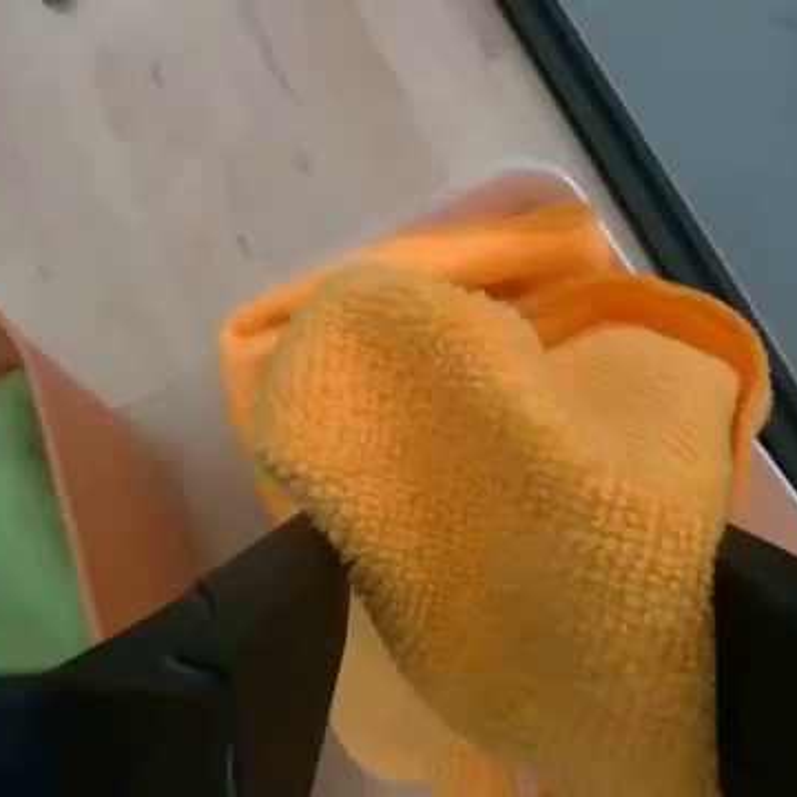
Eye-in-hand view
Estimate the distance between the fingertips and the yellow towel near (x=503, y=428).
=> about 3.0 centimetres
